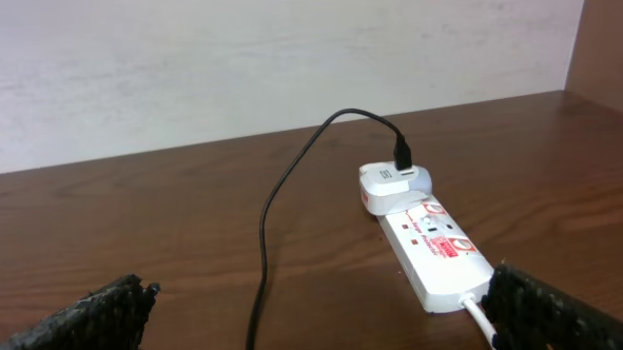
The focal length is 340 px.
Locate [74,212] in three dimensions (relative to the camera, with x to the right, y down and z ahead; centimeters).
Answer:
(-32.7, 5.2, 46.2)

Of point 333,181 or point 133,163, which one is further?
point 133,163

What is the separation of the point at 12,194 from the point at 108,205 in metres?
0.193

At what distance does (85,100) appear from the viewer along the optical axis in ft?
1.803

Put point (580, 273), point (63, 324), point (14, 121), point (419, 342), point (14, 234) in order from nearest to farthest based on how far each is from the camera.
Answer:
point (63, 324) < point (419, 342) < point (580, 273) < point (14, 234) < point (14, 121)

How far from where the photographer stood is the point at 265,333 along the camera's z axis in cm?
27.4

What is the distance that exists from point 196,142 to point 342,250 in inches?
14.98

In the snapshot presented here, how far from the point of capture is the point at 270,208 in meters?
0.423

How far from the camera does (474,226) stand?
357mm

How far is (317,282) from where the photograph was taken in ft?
1.033

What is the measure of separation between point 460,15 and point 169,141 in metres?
0.541

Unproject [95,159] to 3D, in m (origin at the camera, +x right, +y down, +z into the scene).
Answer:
(-0.386, -0.027, 0.601)

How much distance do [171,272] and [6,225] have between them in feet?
0.956

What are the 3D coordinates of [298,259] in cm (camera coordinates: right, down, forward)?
(-1.3, 8.5, 34.2)

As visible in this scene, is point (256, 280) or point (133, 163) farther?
point (133, 163)

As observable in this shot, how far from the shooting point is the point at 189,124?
59.5cm

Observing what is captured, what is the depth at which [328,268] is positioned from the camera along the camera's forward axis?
0.328m

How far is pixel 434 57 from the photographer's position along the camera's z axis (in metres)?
0.597

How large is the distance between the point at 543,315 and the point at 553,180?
1.367 feet

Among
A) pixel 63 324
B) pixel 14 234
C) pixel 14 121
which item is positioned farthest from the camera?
pixel 14 121

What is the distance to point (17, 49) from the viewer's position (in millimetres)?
501

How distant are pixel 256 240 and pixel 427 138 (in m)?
0.320
